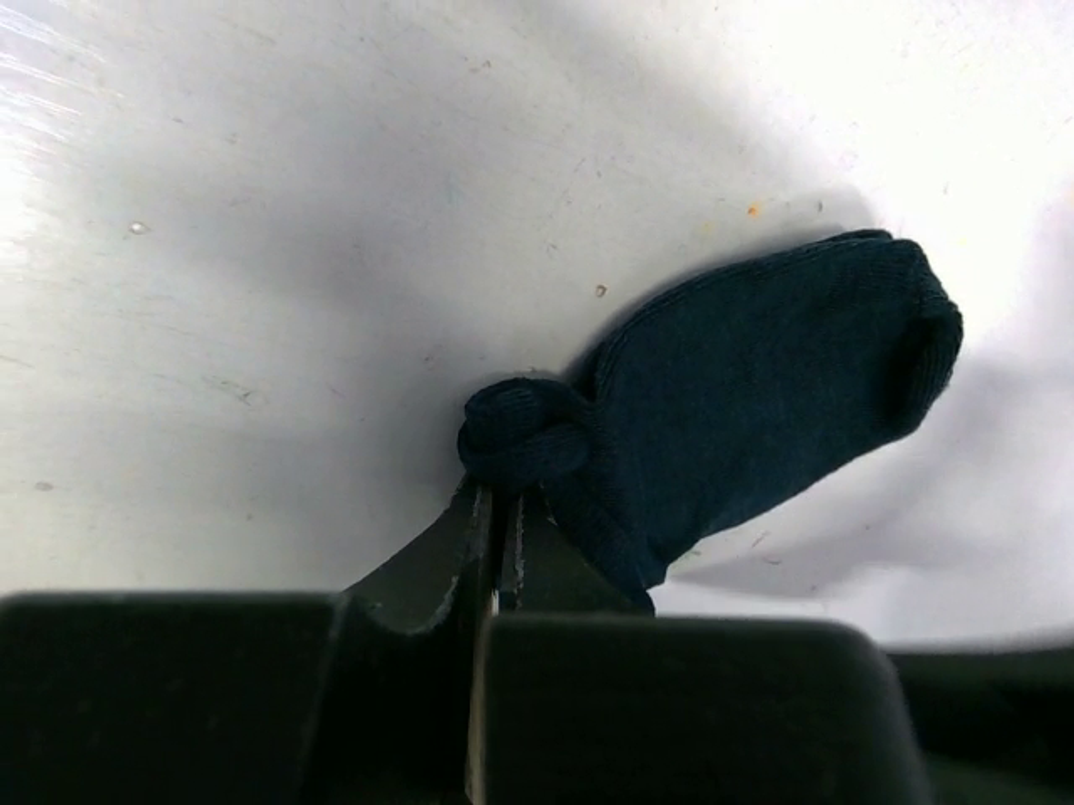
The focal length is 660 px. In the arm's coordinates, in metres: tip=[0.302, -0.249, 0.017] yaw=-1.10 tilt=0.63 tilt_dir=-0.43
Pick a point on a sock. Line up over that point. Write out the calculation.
Sock: at (799, 359)
Going straight down, the gripper lands at: (492, 466)
Offset right in the image ≈ 0.085 m
Offset up in the image ≈ 0.015 m
Image right, in the arm's axes = (cos(yaw), sin(yaw)) = (cos(-1.10), sin(-1.10)) = (0.454, -0.891)
Image up, in the arm's axes = (-sin(yaw), cos(yaw)) = (0.891, 0.454)
Move = offset right × image right + offset up × image up = 0.085 × (0.454, -0.891) + 0.015 × (0.891, 0.454) = (0.052, -0.069) m
Target = tip + move = (0.302, -0.249) + (0.052, -0.069) = (0.354, -0.318) m
Length of the move = √(0.052² + (-0.069)²) = 0.086 m
Lined up before the move (within 0.02 m)? 0.086 ≥ 0.02, so no
